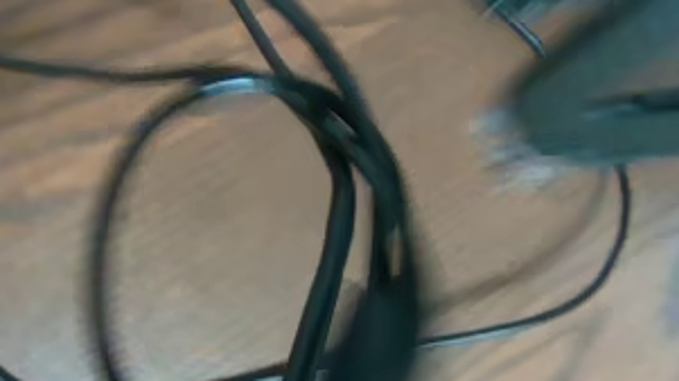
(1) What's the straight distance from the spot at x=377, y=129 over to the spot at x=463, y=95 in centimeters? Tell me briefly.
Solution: Around 5.2 cm, point to point.
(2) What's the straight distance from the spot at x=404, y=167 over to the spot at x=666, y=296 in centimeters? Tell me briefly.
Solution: Around 17.4 cm, point to point.
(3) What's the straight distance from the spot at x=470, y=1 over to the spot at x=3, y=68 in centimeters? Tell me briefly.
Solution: Around 22.5 cm, point to point.
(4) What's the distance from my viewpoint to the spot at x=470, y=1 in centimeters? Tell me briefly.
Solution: Approximately 38.0 cm.
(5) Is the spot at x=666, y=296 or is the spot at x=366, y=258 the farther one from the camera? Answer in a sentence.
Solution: The spot at x=666, y=296 is further away.
